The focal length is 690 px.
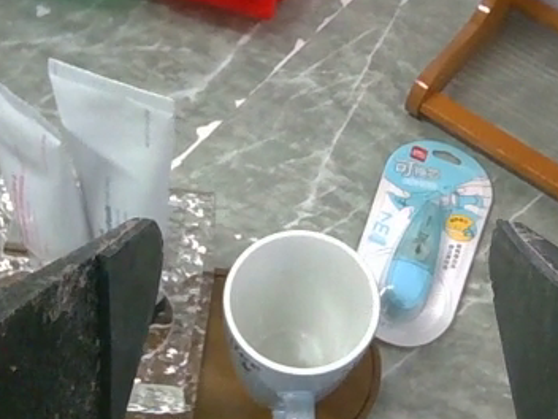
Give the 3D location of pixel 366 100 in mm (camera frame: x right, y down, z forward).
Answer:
(69, -85, 529)

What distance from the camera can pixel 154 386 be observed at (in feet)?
0.96

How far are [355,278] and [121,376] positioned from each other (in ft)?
0.66

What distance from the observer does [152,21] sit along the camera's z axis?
0.56m

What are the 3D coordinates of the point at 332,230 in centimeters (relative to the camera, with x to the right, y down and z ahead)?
(3.6, 1.4, 46.0)

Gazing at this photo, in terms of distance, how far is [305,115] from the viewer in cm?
51.6

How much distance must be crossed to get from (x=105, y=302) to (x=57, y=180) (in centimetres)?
16.5

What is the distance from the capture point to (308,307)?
0.35 metres

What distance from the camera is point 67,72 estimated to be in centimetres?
25.3

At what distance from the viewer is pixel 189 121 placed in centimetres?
50.4

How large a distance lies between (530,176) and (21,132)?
0.35 metres

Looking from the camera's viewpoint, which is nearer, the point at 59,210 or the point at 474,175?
the point at 59,210

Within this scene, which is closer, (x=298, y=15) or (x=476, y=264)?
(x=476, y=264)

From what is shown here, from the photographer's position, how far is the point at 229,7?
542 mm

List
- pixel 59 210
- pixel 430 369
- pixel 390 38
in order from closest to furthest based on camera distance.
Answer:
pixel 59 210
pixel 430 369
pixel 390 38

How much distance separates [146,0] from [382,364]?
0.35 meters

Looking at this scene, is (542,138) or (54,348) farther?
(542,138)

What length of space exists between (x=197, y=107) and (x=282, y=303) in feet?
0.70

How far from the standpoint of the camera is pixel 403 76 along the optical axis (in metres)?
0.55

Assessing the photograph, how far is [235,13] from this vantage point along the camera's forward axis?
571mm

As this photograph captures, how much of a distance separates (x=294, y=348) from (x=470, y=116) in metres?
0.23

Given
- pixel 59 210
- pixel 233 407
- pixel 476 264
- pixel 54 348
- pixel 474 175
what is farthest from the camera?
pixel 474 175

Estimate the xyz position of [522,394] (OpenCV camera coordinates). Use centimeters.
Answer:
(4.4, 3.3, 12.2)
